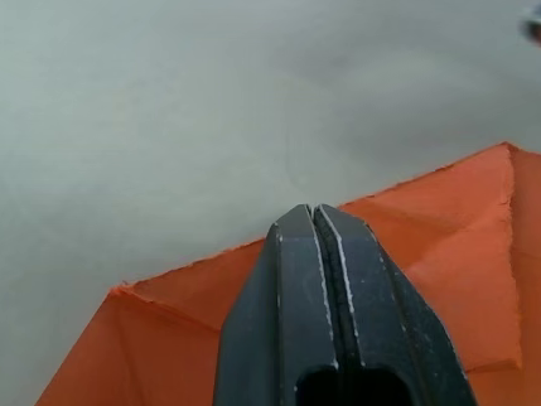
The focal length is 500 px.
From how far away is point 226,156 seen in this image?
130 mm

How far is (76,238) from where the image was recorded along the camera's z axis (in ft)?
0.368

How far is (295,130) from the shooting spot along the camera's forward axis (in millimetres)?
137

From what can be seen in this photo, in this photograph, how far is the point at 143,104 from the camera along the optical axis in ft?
0.464

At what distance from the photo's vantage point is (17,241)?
0.112 meters

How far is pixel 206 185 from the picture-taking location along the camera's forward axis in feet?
0.406

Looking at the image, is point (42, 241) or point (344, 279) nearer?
point (344, 279)

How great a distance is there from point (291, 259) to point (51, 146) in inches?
3.52

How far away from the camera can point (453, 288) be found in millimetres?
98

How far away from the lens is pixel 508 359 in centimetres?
8.9

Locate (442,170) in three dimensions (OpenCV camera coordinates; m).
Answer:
(0.041, -0.008, 0.119)

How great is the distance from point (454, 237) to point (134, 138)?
8.5 centimetres

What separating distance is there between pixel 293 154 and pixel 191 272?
0.144 feet

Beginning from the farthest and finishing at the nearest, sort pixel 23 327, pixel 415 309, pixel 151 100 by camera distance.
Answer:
pixel 151 100, pixel 23 327, pixel 415 309

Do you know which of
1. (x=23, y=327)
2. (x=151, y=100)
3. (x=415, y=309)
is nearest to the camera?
(x=415, y=309)

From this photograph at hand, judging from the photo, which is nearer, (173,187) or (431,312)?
(431,312)

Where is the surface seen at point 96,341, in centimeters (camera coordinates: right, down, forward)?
(-3.2, 2.5, 9.1)

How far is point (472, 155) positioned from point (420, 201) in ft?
0.068

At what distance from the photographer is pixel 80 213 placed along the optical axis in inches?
4.62

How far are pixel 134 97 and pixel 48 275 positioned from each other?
0.059 m

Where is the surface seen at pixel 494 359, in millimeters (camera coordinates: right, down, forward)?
(40, 28, 88)

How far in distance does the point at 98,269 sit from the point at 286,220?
47 millimetres

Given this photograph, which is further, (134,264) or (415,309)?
(134,264)
